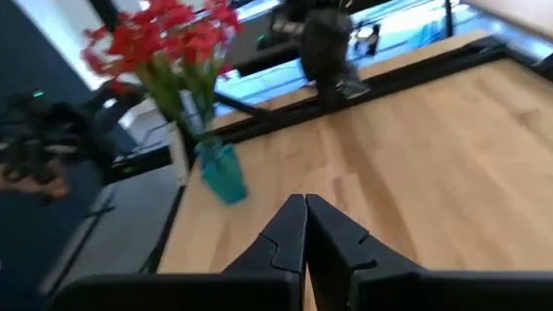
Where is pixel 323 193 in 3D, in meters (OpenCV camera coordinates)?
(0.079, 0.064, 0.536)

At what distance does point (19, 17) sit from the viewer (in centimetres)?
222.4

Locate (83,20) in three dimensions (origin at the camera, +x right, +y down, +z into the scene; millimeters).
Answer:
(-1914, -1334, 3102)

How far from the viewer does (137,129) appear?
3.39m

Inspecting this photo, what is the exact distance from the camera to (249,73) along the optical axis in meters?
1.09

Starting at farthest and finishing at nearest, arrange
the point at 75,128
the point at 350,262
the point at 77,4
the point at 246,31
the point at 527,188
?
the point at 77,4, the point at 246,31, the point at 75,128, the point at 527,188, the point at 350,262

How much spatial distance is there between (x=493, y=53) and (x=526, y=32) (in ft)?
0.56

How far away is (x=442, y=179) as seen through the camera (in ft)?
1.54

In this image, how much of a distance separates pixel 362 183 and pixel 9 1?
2.82 metres

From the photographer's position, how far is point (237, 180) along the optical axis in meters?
0.56

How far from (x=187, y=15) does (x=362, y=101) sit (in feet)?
1.46

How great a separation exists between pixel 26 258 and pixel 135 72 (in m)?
2.15

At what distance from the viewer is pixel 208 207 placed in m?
0.62

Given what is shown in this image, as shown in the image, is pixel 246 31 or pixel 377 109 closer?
pixel 377 109

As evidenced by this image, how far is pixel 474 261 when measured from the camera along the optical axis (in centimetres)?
36.1

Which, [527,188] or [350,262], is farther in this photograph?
[527,188]

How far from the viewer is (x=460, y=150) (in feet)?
1.64

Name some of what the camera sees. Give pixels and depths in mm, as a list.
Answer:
- blue vase (220,175): 547 mm
